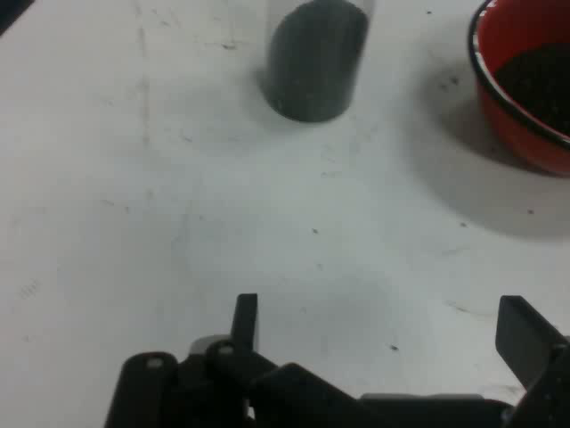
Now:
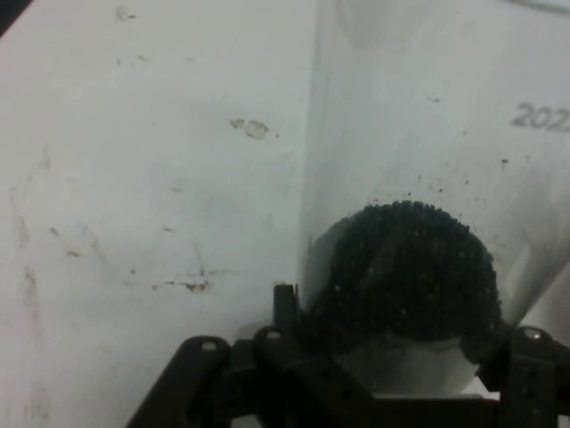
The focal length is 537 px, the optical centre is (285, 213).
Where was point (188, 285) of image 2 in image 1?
[224, 46]
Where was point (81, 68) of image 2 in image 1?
out of view
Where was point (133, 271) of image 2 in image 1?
[196, 36]
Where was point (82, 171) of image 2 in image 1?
out of view
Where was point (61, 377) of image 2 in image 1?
[157, 74]
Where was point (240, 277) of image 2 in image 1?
[254, 46]
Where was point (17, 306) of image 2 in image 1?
[135, 42]
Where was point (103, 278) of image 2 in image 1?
[180, 36]
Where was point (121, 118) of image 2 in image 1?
out of view
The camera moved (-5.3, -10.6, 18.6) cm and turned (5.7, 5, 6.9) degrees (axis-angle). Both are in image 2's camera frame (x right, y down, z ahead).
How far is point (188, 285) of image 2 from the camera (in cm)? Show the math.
Same point in image 1: (224, 46)
Lens distortion: small
Without the rotation = (224, 46) rotated by (-5.7, -5, -6.9) degrees = (162, 112)
Disparity in y = 112 - 285 = -173 px
Pixels from centre = 112 - 213 = -101 px
Depth = (focal length * move down - pixels from centre * move ahead) / disparity = (537 * (-10.6) - (-101) * 18.6) / (-173) = (-5692.2 - (-1878.6)) / (-173) = -3813.6 / (-173) = 22.0 cm
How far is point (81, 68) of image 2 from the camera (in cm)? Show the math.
Same point in image 1: out of view, so can't triangulate
Depth ≈ 30.0 cm
